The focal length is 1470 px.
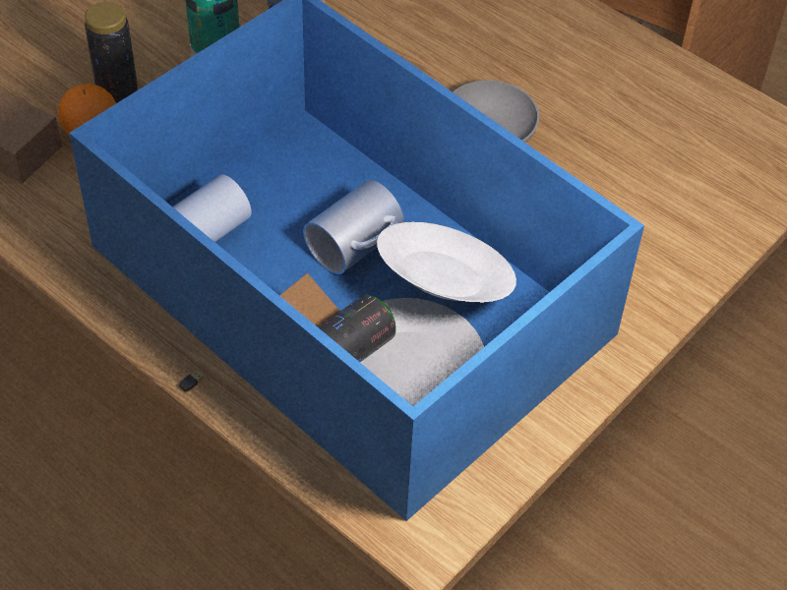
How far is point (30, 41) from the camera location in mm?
2266

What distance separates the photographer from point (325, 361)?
167.4cm

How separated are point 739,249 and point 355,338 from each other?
596 millimetres

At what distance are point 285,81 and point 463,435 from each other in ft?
2.107

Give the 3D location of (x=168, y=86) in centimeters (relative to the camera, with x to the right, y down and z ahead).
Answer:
(-29.2, -27.2, 191.6)

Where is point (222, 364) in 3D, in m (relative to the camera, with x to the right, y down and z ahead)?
(-0.220, 0.089, 1.901)

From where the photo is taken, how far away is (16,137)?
205.6 centimetres

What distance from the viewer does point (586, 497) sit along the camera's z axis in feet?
8.832

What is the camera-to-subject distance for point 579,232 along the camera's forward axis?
1858 millimetres

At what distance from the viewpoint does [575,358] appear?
1879mm

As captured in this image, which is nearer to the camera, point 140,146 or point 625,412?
point 140,146

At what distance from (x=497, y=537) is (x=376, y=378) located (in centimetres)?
28.9

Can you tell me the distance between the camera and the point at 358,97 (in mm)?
2058

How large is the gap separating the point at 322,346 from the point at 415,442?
15.0 centimetres

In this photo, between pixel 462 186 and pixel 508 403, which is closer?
pixel 508 403

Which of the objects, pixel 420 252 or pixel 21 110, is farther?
pixel 21 110

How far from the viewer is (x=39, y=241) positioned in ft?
6.627
